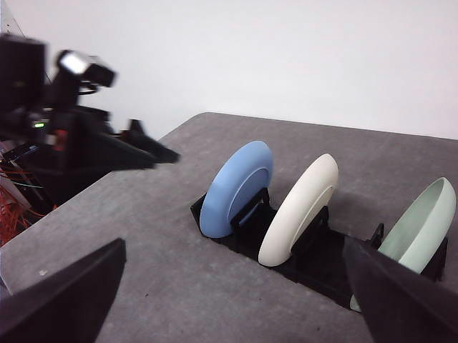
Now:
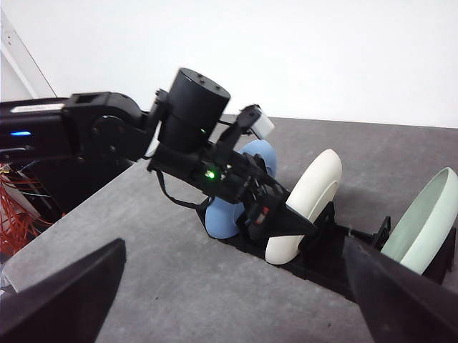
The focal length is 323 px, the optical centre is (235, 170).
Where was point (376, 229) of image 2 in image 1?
[369, 236]
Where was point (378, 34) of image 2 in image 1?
[379, 42]
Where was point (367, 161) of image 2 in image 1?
[363, 167]
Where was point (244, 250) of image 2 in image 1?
[237, 250]
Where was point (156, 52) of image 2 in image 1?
[157, 48]
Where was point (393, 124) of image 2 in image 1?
[390, 132]
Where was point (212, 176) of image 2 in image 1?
moved
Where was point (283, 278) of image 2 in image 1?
[274, 280]
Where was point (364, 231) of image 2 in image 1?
[357, 236]
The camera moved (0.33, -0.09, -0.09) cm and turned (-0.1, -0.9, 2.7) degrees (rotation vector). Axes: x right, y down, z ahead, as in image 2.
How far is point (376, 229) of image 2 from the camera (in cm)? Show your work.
In image 1: (369, 236)
Lens distortion: small
Without the rotation = (369, 236) rotated by (0.1, 0.9, -2.7) degrees = (378, 229)
Parallax in x = 378 − 376 = 2 px, too small to triangulate
Depth by eye ≈ 55.5 cm
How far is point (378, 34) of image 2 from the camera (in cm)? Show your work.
In image 1: (379, 42)
Lens distortion: small
Without the rotation = (379, 42) rotated by (0.1, 0.9, -2.7) degrees = (379, 34)
Parallax in x = 379 − 378 = 1 px, too small to triangulate
Depth by eye ≈ 68.8 cm
